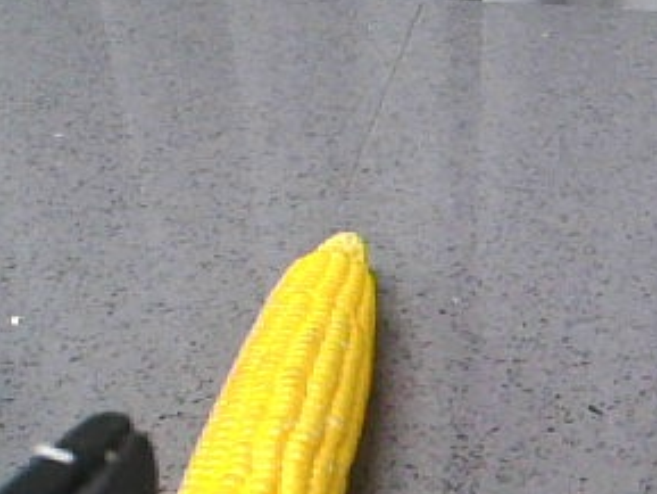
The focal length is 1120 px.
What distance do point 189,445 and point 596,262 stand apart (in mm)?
187

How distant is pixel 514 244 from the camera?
0.488 m

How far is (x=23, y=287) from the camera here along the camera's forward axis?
0.487m

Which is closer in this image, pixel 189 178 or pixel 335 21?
pixel 189 178

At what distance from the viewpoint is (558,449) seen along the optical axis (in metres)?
0.390

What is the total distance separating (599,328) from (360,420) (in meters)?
0.119

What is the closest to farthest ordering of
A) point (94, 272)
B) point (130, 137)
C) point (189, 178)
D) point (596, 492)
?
point (596, 492), point (94, 272), point (189, 178), point (130, 137)

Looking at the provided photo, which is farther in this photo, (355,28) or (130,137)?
(355,28)

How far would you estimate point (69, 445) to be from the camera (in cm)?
10.9

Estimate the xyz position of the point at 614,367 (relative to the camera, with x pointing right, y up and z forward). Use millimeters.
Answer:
(109, -46, 421)

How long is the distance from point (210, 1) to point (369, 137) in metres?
0.203

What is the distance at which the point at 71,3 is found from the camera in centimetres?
72.4

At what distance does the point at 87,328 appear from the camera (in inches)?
18.21

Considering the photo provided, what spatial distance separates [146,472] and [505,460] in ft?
0.943

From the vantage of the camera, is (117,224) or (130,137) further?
(130,137)

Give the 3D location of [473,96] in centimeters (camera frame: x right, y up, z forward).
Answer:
(7.8, 8.1, 59.9)

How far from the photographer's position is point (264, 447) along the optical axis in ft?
1.096

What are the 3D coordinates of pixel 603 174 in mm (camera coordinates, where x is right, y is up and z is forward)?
(133, 35, 529)

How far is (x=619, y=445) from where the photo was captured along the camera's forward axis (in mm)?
389

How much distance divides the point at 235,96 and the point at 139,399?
0.231m

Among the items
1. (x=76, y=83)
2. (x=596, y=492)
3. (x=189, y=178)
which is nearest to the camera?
(x=596, y=492)

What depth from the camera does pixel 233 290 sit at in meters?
0.477

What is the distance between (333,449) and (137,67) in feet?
1.176
